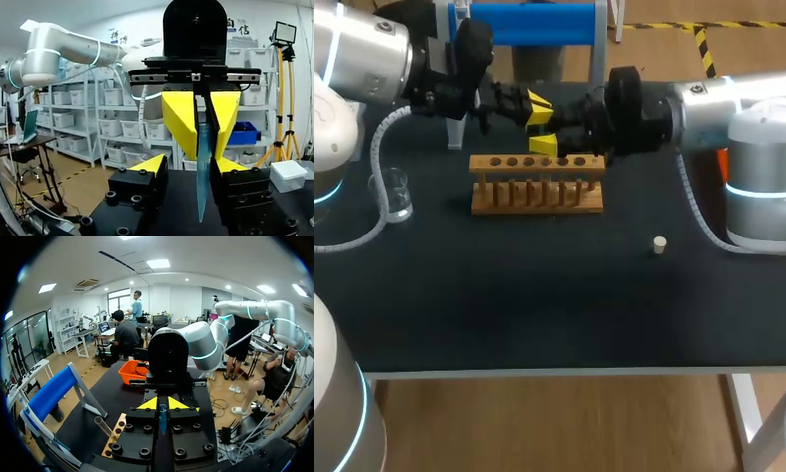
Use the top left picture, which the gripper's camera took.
**Which has the larger depth value, the spot at pixel column 301, row 173 or the spot at pixel column 67, row 1?**
Of the spot at pixel column 301, row 173 and the spot at pixel column 67, row 1, the one sitting further away is the spot at pixel column 67, row 1.

**Which has the larger depth value, the spot at pixel column 90, row 159 or the spot at pixel column 277, row 159?**
Of the spot at pixel column 90, row 159 and the spot at pixel column 277, row 159, the one sitting further away is the spot at pixel column 90, row 159.

**Which has the larger depth value, the spot at pixel column 190, row 190 or the spot at pixel column 65, row 16?**
Of the spot at pixel column 190, row 190 and the spot at pixel column 65, row 16, the one sitting further away is the spot at pixel column 65, row 16.

